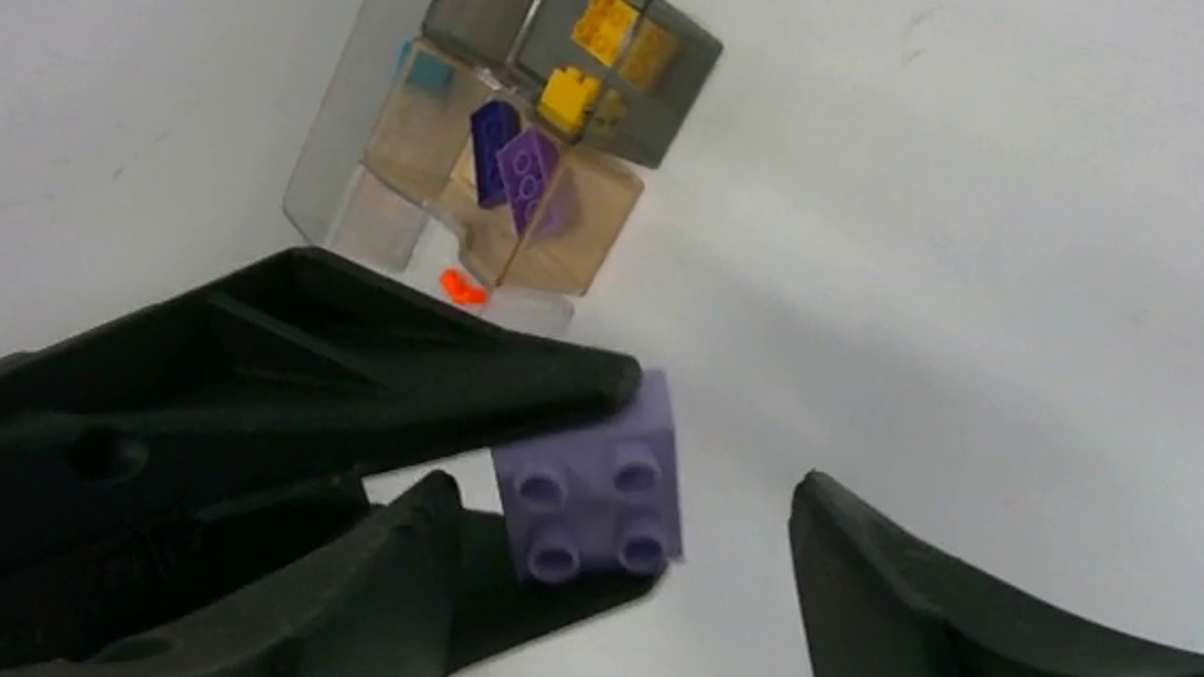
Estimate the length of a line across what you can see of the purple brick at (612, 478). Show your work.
True span ≈ 3.1 cm
Opposite edges: (501, 497), (676, 468)
Apparent span = sqrt((676 - 501)^2 + (497 - 468)^2) = 177 px
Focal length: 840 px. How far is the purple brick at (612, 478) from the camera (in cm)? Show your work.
Depth = focal length * true span / apparent span = 840 * 3.1 / 177 = 14.7 cm
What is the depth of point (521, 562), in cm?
15.0
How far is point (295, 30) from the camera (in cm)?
61.6
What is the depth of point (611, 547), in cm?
15.0
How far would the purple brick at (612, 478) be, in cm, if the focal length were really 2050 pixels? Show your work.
Depth = focal length * true span / apparent span = 2050 * 3.1 / 177 = 35.9 cm
